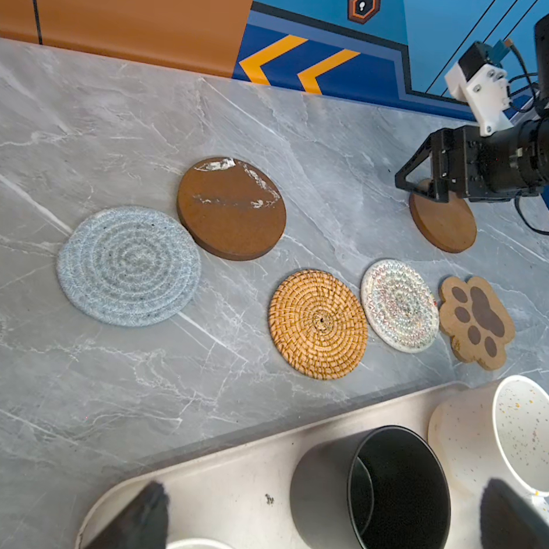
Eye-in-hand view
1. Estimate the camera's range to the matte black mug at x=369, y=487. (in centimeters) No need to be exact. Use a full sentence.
The estimated depth of the matte black mug at x=369, y=487 from the camera is 34 cm.
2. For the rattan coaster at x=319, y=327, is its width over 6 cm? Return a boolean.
true
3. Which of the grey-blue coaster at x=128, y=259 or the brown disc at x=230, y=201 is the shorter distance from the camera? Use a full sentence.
Of the grey-blue coaster at x=128, y=259 and the brown disc at x=230, y=201, the shallower in depth is the grey-blue coaster.
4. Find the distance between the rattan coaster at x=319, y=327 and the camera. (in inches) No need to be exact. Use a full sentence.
From the viewpoint of this photo, the rattan coaster at x=319, y=327 is 15 in away.
